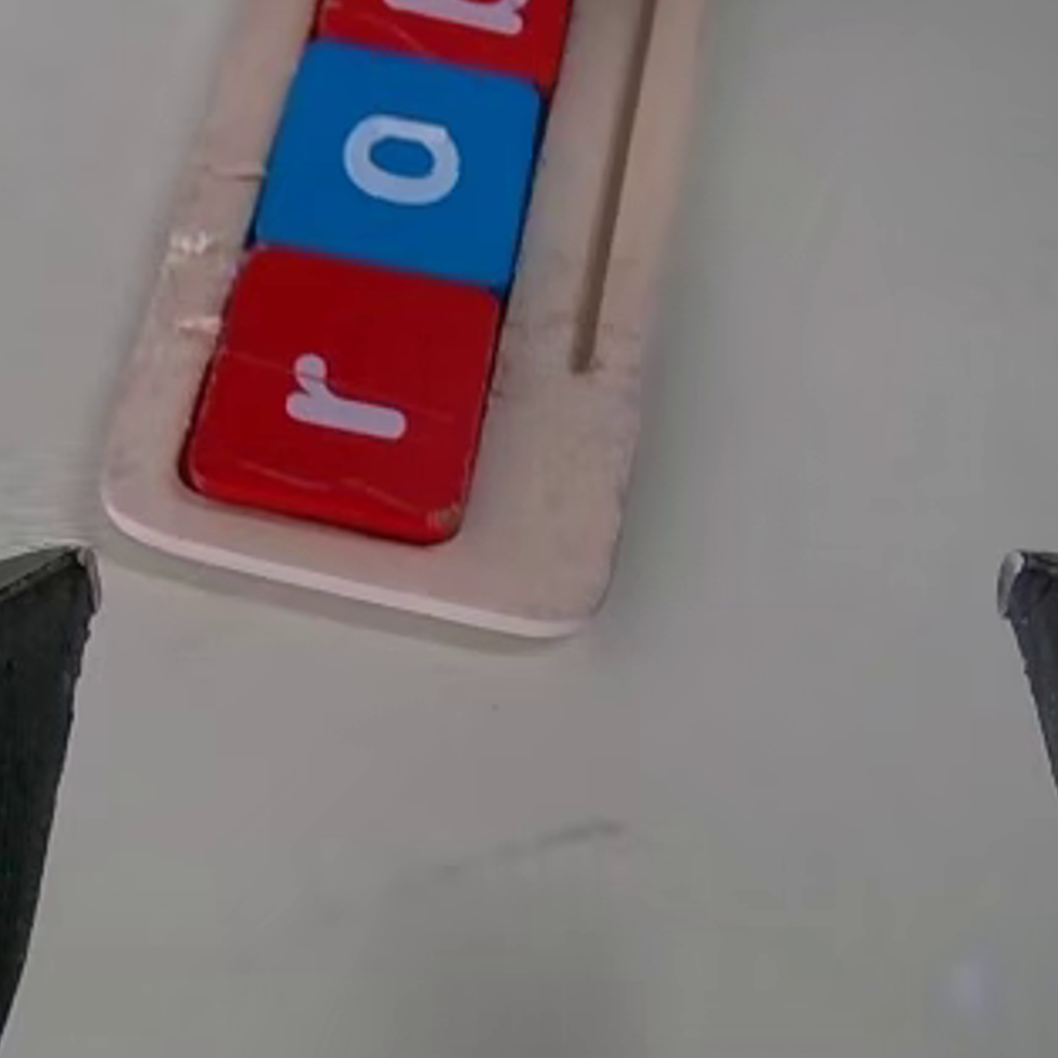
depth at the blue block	15.6 cm
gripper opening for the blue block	2.9 cm
